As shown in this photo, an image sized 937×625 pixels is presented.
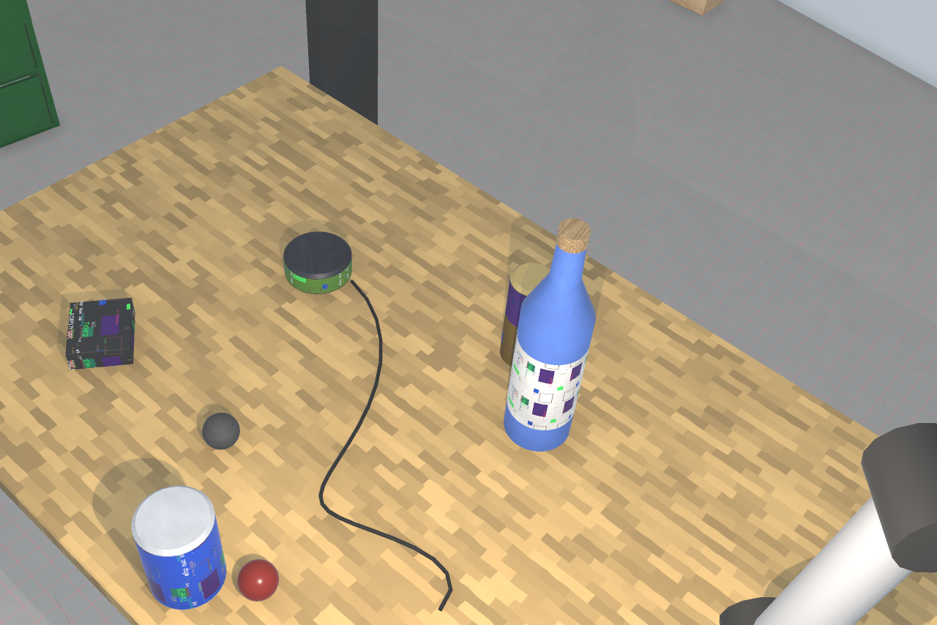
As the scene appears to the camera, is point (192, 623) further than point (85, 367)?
No

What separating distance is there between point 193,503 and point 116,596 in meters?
0.142

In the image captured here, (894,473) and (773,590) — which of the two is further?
(773,590)

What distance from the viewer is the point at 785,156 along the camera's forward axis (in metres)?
2.797

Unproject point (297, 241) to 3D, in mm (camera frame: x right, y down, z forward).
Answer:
(-215, -90, 1301)

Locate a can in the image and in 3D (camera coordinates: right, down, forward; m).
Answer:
(179, 547), at (-0.257, 0.209, 0.918)

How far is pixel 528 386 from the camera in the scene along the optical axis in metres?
1.076

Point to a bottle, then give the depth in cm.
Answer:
(551, 347), 102.0 cm

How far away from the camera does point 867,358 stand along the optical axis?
2.315 metres

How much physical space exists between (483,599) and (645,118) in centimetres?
207.9

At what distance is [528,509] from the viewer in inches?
43.19

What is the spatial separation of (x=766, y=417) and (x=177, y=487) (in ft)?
2.183

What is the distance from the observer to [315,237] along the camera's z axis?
130.8 cm

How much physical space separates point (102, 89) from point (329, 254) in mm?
1794

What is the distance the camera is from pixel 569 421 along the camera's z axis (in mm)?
1138

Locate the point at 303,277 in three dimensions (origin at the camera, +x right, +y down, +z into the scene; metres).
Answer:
(-0.202, -0.043, 1.265)

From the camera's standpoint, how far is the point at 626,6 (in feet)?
10.742

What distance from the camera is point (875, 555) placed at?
0.661 m

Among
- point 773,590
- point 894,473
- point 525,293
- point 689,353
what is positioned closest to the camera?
point 894,473
